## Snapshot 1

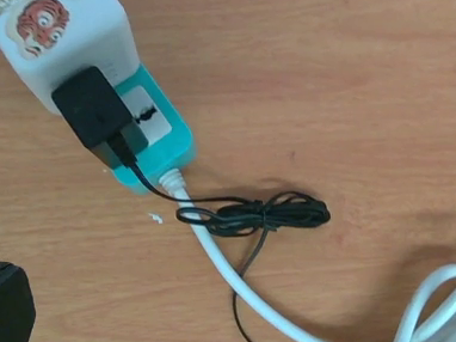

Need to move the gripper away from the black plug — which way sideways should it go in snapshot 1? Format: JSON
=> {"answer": "right"}
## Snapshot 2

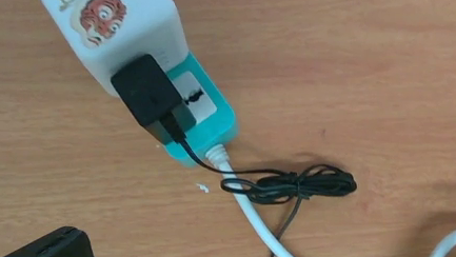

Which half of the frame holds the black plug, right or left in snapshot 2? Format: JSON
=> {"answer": "left"}
